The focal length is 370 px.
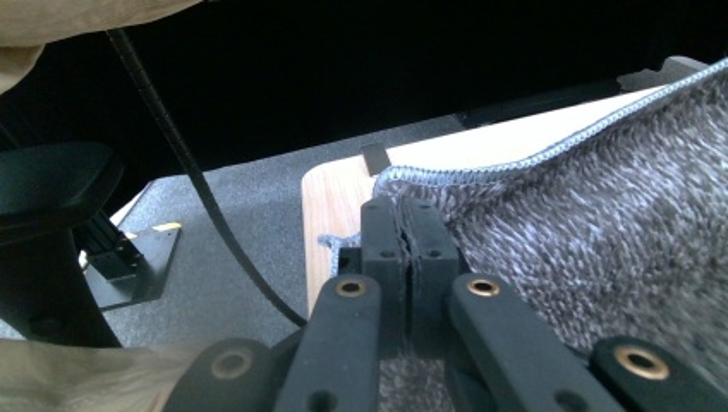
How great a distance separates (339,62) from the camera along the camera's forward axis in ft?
3.622

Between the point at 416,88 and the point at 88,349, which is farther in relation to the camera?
the point at 416,88

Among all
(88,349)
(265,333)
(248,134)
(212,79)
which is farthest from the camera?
(248,134)

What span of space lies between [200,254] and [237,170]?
49.2 cm

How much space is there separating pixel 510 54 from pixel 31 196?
1185mm

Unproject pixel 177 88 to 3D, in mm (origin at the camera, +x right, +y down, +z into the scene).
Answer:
(-567, -358, 1134)

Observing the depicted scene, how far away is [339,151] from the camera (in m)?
1.615

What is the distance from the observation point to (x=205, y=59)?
108.3cm

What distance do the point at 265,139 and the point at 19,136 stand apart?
2.137ft

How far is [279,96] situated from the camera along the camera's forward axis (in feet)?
3.818

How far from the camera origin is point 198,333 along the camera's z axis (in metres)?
1.065

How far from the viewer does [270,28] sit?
1.037 meters

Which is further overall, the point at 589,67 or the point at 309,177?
the point at 589,67

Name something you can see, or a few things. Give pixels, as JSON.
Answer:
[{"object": "stitched hem", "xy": [515, 163]}]

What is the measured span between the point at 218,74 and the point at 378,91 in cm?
48.4

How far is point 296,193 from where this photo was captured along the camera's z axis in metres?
1.470

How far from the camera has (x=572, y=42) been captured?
111.2 centimetres

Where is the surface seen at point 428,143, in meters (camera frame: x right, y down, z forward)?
(0.062, -0.059, 0.356)
